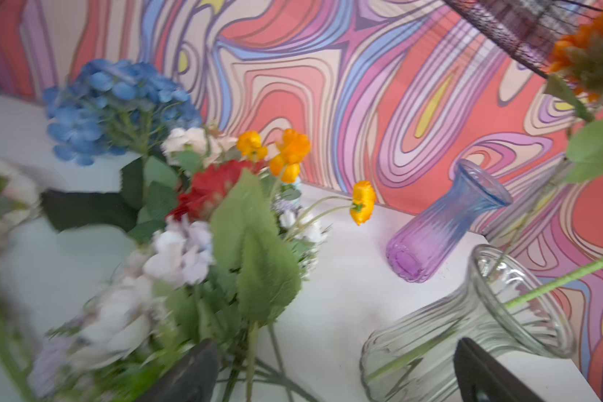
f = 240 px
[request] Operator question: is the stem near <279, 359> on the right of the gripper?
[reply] Nope
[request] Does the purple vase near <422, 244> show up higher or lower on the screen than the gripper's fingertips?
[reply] In the photo, the purple vase near <422, 244> appears higher than the gripper's fingertips.
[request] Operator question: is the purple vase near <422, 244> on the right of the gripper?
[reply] Yep
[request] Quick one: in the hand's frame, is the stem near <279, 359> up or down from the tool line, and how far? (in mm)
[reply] Just 178 millimetres down.
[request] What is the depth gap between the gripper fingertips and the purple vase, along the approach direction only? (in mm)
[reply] Roughly 310 millimetres.
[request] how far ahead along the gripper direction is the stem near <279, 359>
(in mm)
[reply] That'd be 121 millimetres.
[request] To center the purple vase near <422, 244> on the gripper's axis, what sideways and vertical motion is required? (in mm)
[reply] The gripper should go 161 millimetres right and 156 millimetres down.
